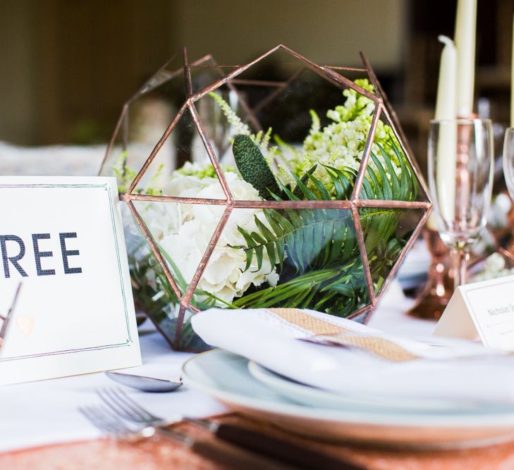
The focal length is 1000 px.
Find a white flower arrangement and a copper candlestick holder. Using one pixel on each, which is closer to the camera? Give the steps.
White flower arrangement: pixel (200, 228), depth ≈ 72.1 cm
Copper candlestick holder: pixel (434, 280), depth ≈ 97.4 cm
Depths: 72.1 < 97.4
Closer: white flower arrangement
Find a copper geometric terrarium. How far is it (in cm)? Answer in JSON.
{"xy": [279, 225], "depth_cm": 70.8}
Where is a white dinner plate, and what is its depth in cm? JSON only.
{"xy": [350, 401], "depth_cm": 57.2}
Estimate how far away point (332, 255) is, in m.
0.724
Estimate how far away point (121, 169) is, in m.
0.845
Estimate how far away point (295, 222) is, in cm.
70.7
